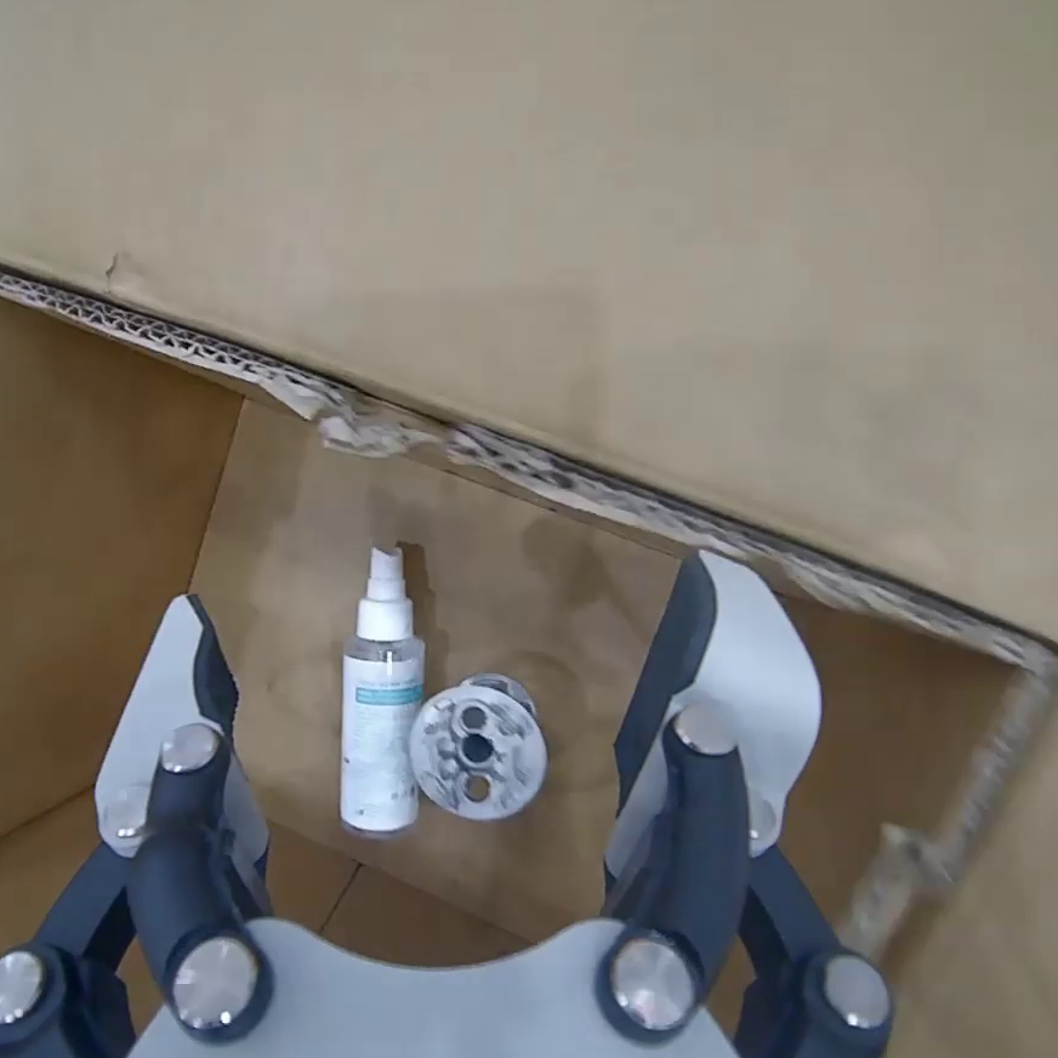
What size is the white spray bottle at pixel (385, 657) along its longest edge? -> 13.1 cm
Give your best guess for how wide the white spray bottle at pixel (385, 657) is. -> 3.6 cm
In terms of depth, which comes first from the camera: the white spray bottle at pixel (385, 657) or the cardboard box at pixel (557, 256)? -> the cardboard box
